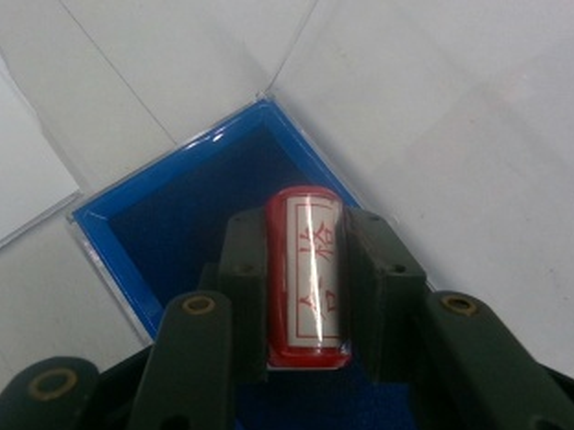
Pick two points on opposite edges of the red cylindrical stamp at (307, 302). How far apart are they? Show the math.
Actual span ≈ 4.3 cm
Endpoints: (306, 186), (309, 366)
Apparent span = √((309 - 306)² + (366 - 186)²) = 180 px
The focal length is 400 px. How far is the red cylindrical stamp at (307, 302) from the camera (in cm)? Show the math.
Depth = focal length × actual span / apparent span = 400 × 4.3 / 180 = 9.6 cm
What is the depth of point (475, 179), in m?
0.170
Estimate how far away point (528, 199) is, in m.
0.169
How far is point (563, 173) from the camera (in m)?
0.175
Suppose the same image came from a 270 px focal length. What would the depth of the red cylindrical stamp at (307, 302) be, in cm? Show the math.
Depth = focal length × actual span / apparent span = 270 × 4.3 / 180 = 6.5 cm
